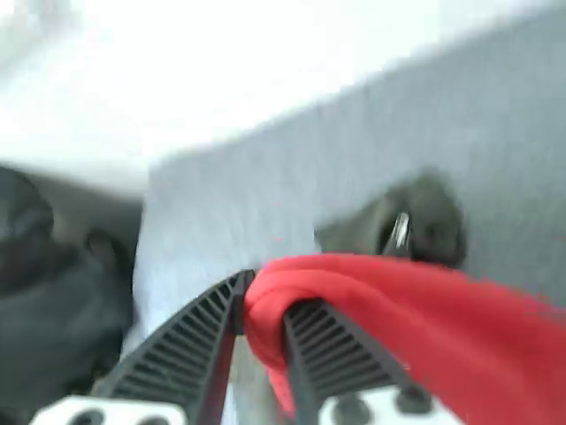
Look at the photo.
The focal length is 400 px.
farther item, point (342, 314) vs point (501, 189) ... Point (501, 189).
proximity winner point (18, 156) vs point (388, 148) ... Point (388, 148).
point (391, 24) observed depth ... 16.4 in.
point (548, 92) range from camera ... 14.0 in.
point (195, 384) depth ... 3.3 in.
